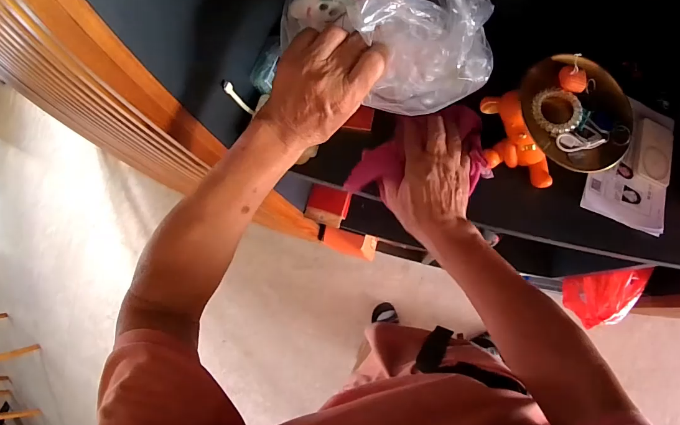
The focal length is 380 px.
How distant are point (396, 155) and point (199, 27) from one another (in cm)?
28.9

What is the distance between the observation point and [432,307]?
4.903 feet

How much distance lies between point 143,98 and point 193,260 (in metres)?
0.16

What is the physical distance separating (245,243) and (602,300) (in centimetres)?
125.4

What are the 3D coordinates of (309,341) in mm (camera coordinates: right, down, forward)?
(-135, 526, 1491)

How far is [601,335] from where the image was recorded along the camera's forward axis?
1.21 m

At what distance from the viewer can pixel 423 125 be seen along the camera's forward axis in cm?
47.8

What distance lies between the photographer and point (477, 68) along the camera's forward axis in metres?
0.30

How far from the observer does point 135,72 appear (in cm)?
30.1

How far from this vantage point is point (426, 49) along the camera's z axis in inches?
12.08

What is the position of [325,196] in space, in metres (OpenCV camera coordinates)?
(-0.033, -0.037, 0.911)

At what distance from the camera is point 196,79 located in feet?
1.31

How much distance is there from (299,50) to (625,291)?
77.9 centimetres

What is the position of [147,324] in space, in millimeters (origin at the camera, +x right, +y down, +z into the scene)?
(-172, 104, 298)

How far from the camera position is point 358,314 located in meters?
1.50

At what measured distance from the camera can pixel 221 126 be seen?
48.2 cm

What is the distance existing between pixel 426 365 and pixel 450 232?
0.17 metres

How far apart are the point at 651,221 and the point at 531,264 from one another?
45.4cm
